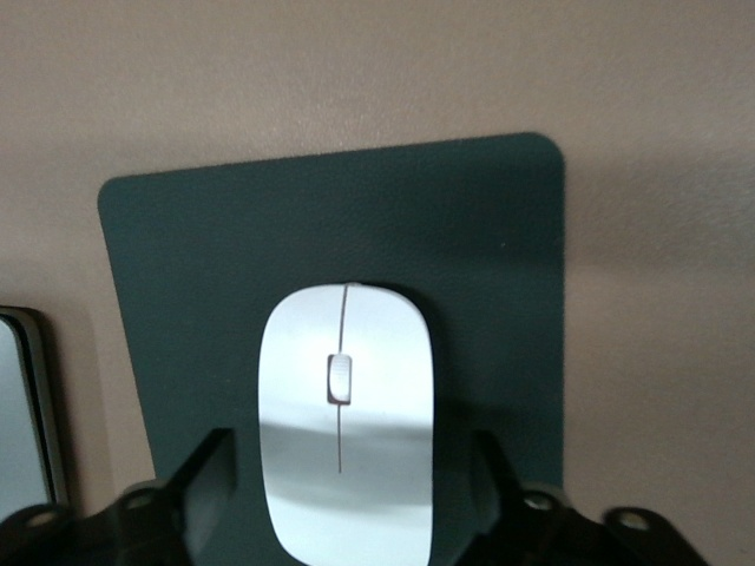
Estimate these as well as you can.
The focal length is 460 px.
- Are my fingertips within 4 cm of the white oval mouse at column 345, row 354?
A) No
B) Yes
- A
